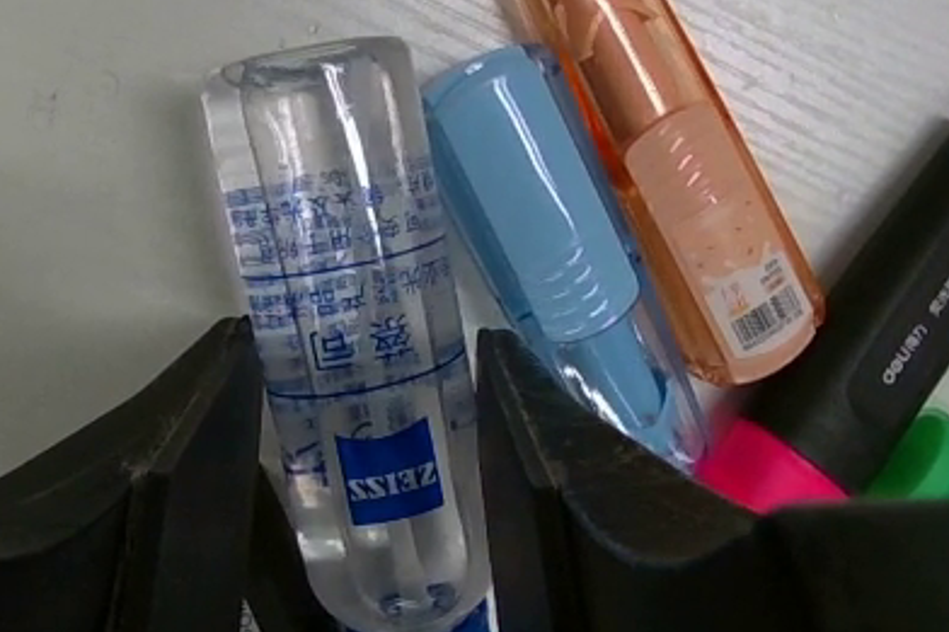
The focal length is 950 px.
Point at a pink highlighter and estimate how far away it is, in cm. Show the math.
Position in the image: (821, 427)
Opposite edges: (833, 286), (945, 370)
Apparent size = sqrt((945 - 833)^2 + (370 - 286)^2) = 140 px
Physical size: about 2.5 cm
Depth = focal length * physical size / apparent size = 950 * 2.5 / 140 = 17.0 cm
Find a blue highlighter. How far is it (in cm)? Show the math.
Position in the image: (536, 221)
Opposite edges: (499, 301), (625, 245)
Apparent size = sqrt((625 - 499)^2 + (301 - 245)^2) = 138 px
Physical size: about 2.3 cm
Depth = focal length * physical size / apparent size = 950 * 2.3 / 138 = 15.8 cm
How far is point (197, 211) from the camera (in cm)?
15.6
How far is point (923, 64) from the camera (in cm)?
17.8
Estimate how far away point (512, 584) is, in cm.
9.6
